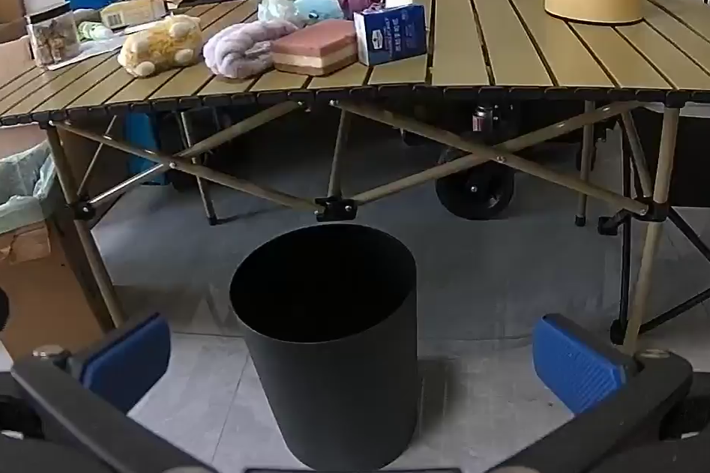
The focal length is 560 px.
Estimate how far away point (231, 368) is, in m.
0.872
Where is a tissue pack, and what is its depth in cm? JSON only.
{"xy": [390, 32], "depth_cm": 55.9}
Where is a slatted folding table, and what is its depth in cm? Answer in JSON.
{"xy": [578, 66], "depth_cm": 52.0}
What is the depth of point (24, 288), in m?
0.795
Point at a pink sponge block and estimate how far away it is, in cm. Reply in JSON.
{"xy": [314, 47], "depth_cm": 54.3}
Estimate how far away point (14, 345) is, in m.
0.835
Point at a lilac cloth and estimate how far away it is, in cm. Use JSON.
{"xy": [247, 47], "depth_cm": 56.0}
